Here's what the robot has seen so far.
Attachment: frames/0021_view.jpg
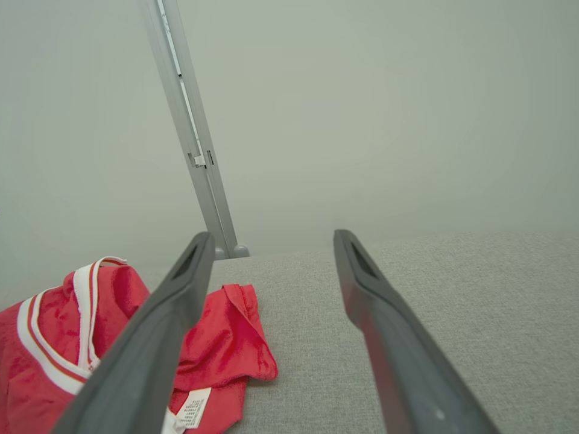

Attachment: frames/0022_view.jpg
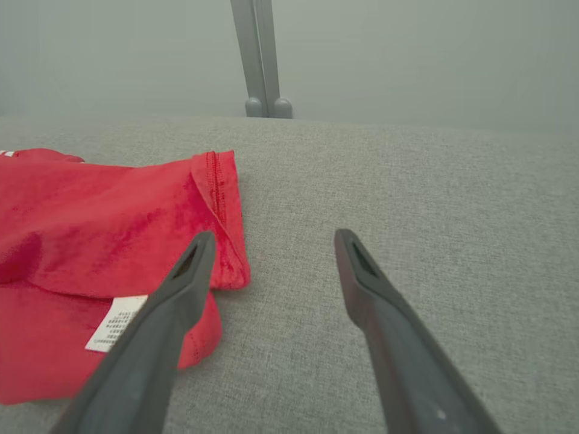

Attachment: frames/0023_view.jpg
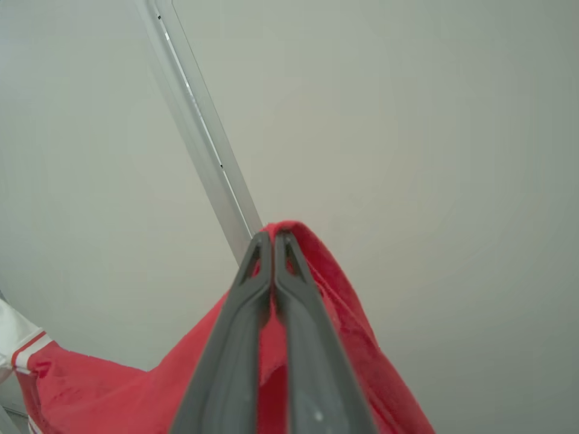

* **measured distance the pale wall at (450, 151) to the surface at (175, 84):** 16 inches
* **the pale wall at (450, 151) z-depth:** 15 inches
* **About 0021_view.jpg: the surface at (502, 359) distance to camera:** 10 inches
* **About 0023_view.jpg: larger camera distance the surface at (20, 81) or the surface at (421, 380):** the surface at (20, 81)
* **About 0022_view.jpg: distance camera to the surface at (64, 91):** 29 inches
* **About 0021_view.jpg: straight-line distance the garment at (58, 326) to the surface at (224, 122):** 21 inches
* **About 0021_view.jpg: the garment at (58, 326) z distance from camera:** 9 inches
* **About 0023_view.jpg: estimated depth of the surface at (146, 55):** 18 inches
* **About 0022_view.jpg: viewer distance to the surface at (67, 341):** 6 inches
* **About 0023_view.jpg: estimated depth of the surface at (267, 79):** 16 inches
